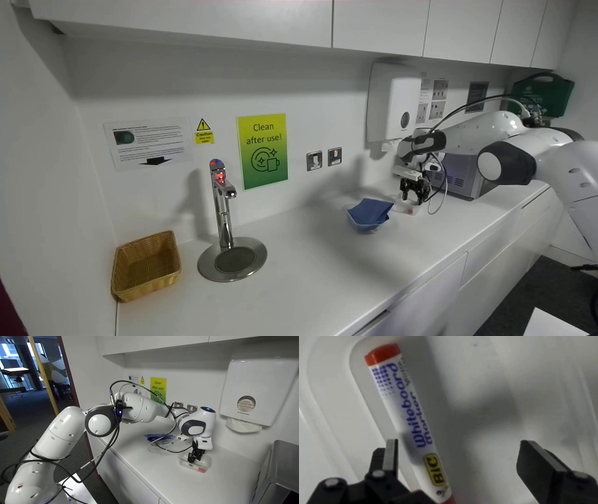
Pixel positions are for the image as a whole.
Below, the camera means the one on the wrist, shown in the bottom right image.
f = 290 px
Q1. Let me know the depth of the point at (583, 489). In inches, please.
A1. 4.8 inches.

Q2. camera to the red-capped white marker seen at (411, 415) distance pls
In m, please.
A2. 0.165 metres.

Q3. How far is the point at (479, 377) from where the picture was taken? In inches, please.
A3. 7.0 inches.

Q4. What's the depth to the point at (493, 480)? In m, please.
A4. 0.201 metres.

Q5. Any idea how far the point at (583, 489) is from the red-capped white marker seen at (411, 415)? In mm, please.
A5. 89 millimetres.

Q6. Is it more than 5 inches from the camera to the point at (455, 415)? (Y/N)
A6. Y.

